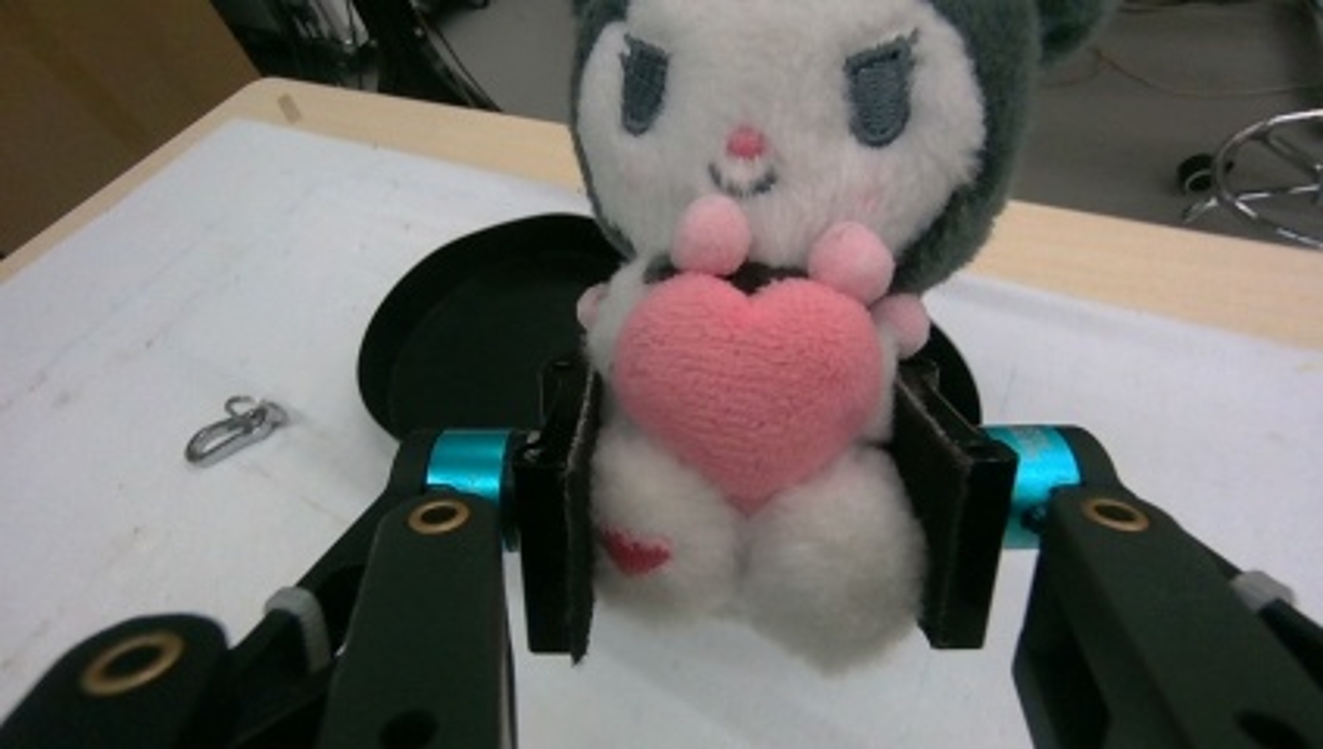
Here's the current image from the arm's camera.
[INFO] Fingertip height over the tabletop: 0.168 metres
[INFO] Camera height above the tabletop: 0.261 metres
